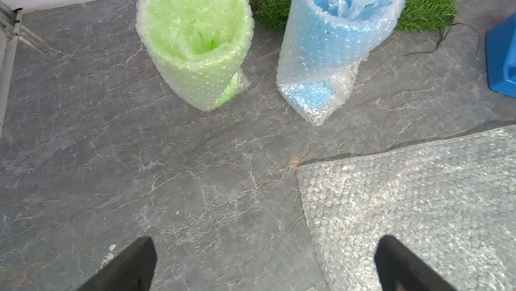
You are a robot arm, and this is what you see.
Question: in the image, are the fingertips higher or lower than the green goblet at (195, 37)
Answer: lower

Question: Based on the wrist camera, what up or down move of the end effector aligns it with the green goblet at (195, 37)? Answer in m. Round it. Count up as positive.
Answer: 0.06

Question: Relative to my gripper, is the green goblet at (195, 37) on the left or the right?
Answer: left

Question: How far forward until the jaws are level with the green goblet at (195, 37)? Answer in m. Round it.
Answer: 0.17

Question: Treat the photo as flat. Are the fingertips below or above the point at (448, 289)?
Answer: above

